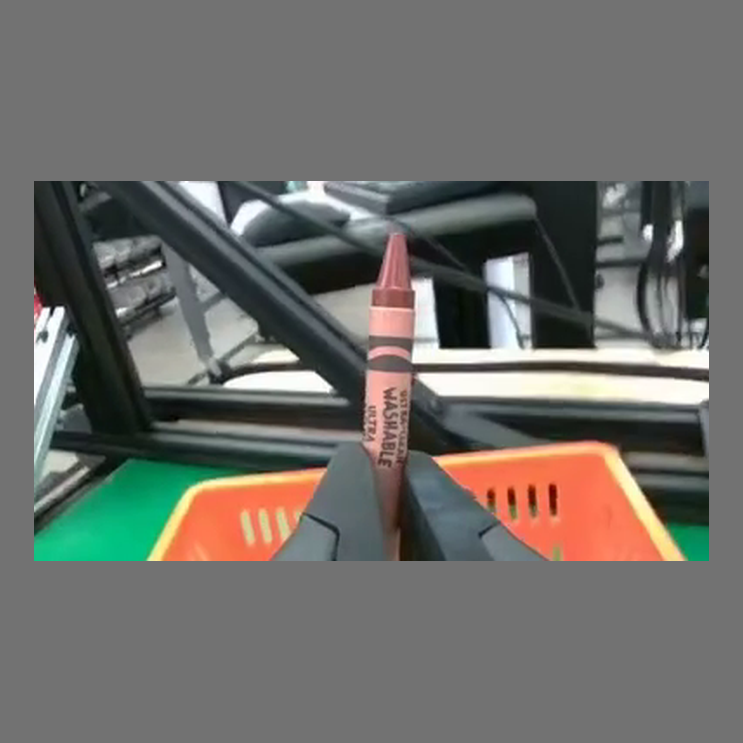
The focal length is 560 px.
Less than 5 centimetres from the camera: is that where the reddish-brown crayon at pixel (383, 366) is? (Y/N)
N
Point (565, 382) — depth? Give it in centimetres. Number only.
34.7
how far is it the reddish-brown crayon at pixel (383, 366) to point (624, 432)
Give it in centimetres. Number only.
21.3
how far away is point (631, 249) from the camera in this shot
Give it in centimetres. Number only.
276.9
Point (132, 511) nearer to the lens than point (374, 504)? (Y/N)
N
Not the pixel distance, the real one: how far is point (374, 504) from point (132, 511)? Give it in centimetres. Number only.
26.5
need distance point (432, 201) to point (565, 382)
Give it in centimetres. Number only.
35.3
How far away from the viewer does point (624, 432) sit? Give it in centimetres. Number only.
27.8
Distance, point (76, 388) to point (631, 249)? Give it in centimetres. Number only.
287.4
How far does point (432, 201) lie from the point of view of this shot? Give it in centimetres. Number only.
63.6
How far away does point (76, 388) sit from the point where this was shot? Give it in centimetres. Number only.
34.2
